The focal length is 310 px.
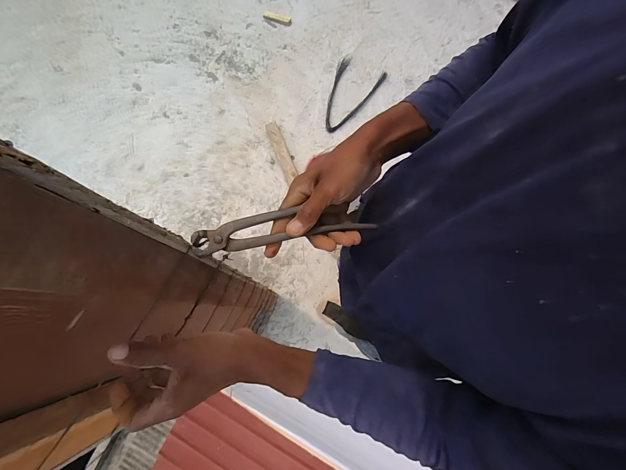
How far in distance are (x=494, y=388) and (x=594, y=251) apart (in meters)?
0.12

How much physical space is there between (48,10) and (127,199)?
3.540 ft

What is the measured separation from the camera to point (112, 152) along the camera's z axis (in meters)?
1.50

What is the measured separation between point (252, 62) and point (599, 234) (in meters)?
1.88

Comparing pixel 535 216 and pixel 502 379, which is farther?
pixel 502 379

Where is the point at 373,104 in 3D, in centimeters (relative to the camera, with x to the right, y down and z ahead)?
(32.3, -69.4, 165.5)

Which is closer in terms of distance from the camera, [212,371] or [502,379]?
[502,379]

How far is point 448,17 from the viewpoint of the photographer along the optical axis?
1.81 m

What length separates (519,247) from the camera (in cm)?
19.7

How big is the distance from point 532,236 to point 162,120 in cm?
174.2

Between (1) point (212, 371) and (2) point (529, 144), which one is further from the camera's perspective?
(1) point (212, 371)

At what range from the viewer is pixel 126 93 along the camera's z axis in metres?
1.57

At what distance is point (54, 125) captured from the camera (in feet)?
4.85

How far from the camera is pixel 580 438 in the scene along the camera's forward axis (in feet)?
0.55

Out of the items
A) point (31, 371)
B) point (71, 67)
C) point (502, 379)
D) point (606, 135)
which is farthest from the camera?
point (71, 67)

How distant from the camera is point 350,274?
472mm

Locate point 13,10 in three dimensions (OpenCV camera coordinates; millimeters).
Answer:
(-1477, -1109, 1539)

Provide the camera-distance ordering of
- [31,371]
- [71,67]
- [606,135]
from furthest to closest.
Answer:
[71,67] > [31,371] > [606,135]

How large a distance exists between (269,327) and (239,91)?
4.016 ft

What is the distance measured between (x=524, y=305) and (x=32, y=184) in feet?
0.95

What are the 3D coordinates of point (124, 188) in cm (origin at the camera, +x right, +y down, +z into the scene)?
(-88.0, -21.7, 145.8)

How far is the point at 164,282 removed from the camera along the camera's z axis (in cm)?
34.5

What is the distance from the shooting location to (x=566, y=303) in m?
0.17
